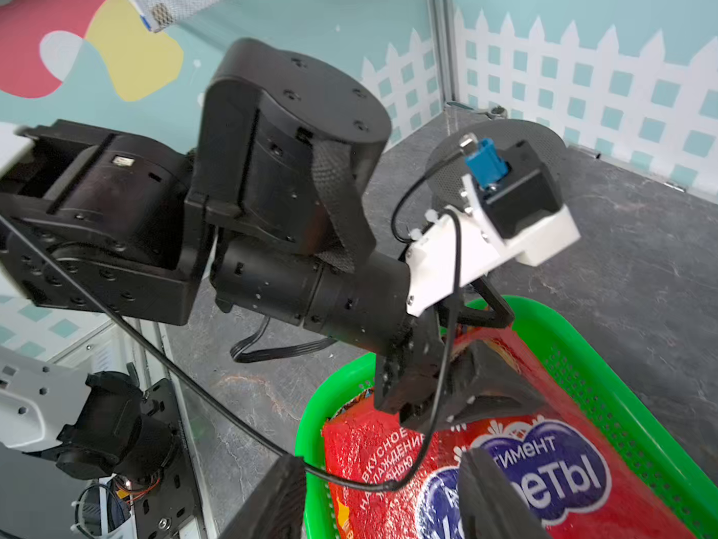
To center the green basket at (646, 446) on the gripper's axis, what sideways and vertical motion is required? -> 18.9 cm right; 11.9 cm down
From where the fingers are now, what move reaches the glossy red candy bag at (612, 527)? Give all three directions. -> 12.9 cm right; 11.2 cm down; 5.5 cm forward
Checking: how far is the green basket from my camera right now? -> Around 24.7 cm
